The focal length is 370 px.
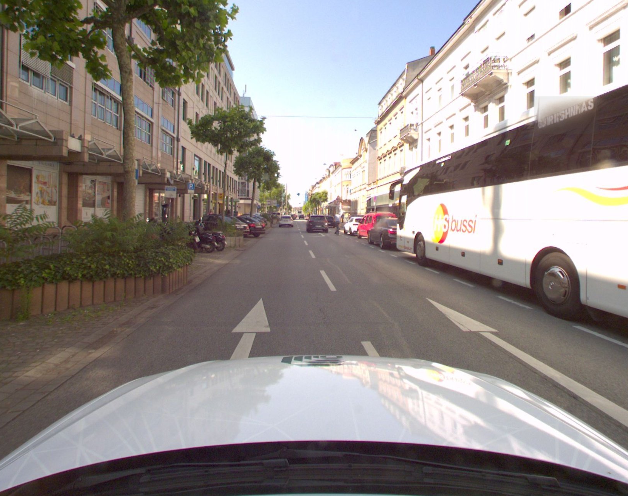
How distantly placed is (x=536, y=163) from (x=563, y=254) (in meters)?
1.65

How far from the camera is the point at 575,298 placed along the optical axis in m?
5.65

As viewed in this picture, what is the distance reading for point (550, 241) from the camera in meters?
6.10

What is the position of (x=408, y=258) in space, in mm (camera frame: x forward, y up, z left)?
(14012, -357, -3510)

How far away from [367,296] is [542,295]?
2.93m

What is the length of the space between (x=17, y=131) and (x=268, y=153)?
2047 centimetres

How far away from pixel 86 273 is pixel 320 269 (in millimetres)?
6043

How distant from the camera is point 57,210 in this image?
59.2 ft

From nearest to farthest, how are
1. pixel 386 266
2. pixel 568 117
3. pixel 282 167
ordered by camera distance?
1. pixel 568 117
2. pixel 386 266
3. pixel 282 167

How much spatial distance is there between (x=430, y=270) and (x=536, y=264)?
4.43 meters

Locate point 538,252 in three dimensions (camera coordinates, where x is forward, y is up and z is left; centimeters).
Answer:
(671, -6, -395)

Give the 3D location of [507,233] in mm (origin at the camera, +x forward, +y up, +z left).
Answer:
(7254, 295, -3714)

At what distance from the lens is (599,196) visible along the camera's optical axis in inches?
203

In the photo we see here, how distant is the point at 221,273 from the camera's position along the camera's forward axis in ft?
33.7

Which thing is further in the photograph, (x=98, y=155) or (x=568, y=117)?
(x=98, y=155)

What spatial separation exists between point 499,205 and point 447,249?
2.57 metres

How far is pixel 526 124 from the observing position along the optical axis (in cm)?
678

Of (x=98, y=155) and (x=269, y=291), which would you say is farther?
(x=98, y=155)

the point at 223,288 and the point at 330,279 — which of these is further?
the point at 330,279

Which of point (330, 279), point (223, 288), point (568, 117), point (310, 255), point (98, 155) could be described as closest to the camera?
point (568, 117)

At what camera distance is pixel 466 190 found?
882cm

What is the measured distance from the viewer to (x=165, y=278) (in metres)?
7.42

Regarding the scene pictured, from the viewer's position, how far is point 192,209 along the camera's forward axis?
4201cm
